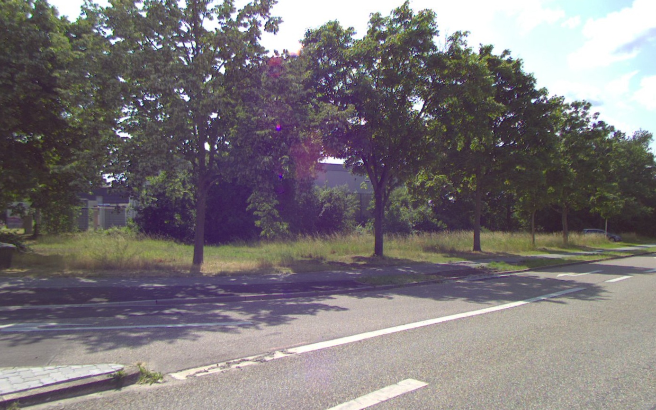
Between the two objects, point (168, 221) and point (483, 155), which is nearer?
point (483, 155)

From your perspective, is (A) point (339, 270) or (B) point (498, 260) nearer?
(A) point (339, 270)

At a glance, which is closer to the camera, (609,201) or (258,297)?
(258,297)

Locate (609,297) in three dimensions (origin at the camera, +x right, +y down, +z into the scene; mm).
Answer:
(6867, 2201, 12269)

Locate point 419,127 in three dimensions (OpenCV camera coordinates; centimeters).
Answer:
(453, -373, 2447)

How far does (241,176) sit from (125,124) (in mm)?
4888

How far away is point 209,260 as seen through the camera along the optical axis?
1867cm

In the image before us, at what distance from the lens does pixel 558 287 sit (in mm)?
14400

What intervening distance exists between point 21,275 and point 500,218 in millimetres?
61699

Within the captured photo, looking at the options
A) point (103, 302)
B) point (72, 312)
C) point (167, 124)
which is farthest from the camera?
point (167, 124)

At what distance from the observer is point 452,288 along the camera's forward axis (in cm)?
1366

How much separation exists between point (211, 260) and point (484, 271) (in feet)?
35.0

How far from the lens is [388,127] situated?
18.7 m

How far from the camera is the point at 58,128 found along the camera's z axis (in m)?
17.8

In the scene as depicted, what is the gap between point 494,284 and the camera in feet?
48.9

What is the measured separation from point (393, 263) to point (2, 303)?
15359mm

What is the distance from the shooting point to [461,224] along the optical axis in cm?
5023

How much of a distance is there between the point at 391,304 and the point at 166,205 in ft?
88.9

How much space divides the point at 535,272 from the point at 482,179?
9373mm

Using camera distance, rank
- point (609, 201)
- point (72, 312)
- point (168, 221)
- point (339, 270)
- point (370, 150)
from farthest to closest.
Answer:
1. point (609, 201)
2. point (168, 221)
3. point (370, 150)
4. point (339, 270)
5. point (72, 312)

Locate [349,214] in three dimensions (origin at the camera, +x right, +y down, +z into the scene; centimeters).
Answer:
(200, 87, 4624)

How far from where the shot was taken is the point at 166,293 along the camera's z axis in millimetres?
10447

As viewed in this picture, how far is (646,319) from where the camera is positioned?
907 centimetres
